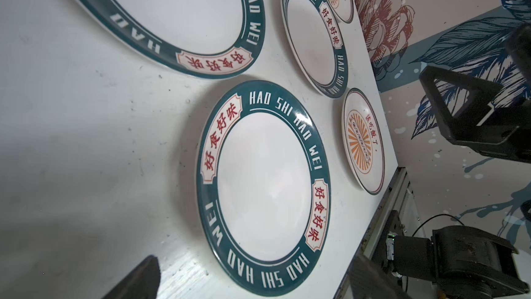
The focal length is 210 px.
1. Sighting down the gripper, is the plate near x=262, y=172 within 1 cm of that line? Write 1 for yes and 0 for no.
0
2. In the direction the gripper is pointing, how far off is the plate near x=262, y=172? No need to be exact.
The plate near x=262, y=172 is 4 in ahead.
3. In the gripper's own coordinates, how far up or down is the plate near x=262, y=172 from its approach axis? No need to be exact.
Move the gripper 1 in down.
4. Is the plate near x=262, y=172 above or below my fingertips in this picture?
The plate near x=262, y=172 appears above the fingertips in the picture.
